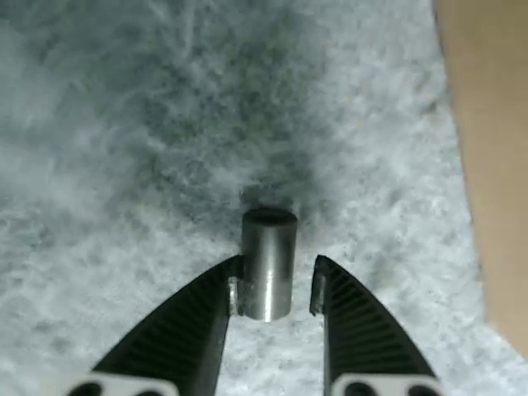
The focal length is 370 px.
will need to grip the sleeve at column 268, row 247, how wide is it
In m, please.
0.016 m
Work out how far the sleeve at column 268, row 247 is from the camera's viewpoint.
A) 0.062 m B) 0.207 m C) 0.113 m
C) 0.113 m
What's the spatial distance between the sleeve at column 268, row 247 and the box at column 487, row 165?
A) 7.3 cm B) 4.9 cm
A) 7.3 cm
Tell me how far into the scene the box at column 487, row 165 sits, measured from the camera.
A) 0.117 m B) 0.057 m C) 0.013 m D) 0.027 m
A) 0.117 m
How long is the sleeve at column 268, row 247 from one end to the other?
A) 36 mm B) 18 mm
A) 36 mm
